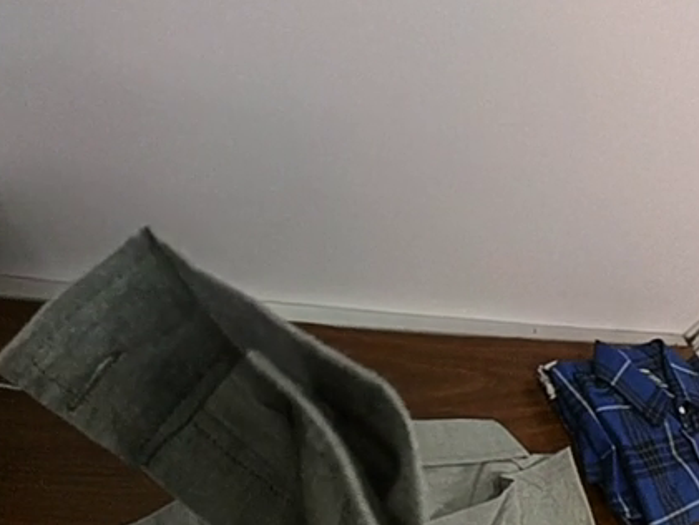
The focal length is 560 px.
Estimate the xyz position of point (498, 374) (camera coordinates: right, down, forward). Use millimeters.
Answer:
(147, 110, 527)

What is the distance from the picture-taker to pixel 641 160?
47.5 cm

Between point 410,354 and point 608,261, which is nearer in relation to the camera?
point 410,354

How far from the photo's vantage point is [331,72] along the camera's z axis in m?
0.358

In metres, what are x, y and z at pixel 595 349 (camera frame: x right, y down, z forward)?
(0.269, 0.094, 0.564)

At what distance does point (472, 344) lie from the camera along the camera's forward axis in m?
0.543

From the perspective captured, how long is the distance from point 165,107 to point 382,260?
0.236 m

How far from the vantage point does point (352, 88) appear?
37.0 cm

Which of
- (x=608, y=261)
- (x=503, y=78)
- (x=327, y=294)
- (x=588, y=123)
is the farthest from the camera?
(x=608, y=261)

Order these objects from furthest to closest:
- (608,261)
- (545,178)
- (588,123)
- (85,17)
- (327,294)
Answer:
1. (608,261)
2. (327,294)
3. (545,178)
4. (588,123)
5. (85,17)

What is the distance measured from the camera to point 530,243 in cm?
52.4

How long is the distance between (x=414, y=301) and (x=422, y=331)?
0.107ft

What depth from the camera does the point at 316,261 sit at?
1.574ft

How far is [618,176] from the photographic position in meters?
0.483

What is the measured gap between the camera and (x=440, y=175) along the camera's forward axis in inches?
17.35

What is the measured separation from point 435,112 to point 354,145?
6.5 centimetres

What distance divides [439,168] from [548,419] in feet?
0.886

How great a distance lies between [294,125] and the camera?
1.248ft

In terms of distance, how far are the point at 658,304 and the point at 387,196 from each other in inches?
18.38

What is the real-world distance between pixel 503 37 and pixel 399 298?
271mm

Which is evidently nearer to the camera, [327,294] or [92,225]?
[92,225]

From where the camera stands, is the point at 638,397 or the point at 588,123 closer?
the point at 588,123

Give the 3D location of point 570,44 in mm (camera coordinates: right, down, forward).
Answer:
(161, -165, 372)
